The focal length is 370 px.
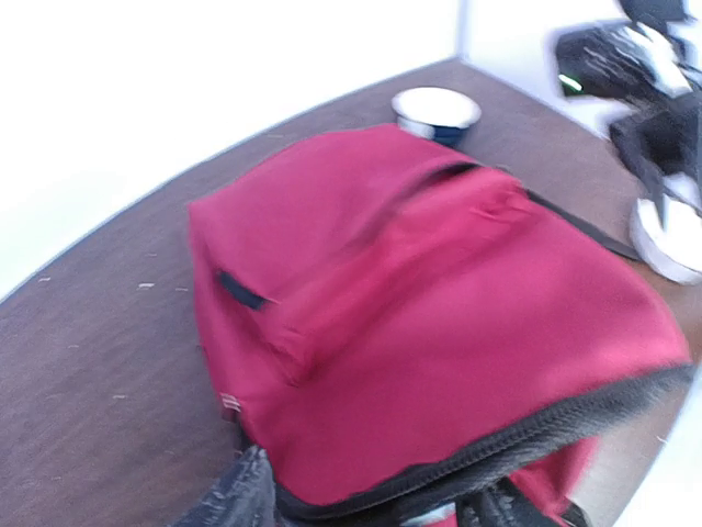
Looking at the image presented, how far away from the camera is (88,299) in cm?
39.8

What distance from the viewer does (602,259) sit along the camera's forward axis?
0.662 feet

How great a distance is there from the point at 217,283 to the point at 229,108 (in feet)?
1.336

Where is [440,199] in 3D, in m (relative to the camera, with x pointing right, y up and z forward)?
(0.056, 0.054, 0.255)

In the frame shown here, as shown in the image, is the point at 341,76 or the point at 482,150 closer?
the point at 482,150

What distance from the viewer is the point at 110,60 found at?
1.178 ft

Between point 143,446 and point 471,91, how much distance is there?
0.749 meters

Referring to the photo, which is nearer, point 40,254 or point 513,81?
point 40,254

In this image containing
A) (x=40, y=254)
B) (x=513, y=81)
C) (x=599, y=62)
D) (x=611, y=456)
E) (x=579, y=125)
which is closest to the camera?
(x=599, y=62)

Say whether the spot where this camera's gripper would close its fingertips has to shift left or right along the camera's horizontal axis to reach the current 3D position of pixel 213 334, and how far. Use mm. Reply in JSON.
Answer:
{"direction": "left", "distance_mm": 103}

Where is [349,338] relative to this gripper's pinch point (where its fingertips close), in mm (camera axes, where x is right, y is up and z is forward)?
(-8, 12, 142)

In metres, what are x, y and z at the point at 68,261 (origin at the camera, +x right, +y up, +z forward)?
(-0.441, 0.020, 0.438)

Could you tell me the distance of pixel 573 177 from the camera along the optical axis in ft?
1.581

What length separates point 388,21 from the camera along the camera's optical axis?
1.960ft

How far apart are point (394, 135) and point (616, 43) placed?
22.2cm

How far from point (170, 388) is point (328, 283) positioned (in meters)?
0.227

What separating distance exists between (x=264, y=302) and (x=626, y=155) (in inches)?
10.49

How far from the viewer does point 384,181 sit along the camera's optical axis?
0.931ft

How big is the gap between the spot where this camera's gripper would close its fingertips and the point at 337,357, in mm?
139

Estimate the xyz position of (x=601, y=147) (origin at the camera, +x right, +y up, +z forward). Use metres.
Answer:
(0.423, 0.224, 0.529)

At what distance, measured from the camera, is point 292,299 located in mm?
227

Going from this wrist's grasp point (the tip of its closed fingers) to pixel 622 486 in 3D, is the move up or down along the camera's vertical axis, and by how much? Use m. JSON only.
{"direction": "down", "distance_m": 0.148}

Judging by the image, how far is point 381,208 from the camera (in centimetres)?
25.8

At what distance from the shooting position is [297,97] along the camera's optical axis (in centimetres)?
59.9

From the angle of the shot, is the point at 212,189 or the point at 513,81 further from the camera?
the point at 513,81

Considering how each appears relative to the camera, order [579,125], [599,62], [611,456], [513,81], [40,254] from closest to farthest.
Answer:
[599,62] < [611,456] < [40,254] < [579,125] < [513,81]

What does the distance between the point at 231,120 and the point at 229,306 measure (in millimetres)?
426
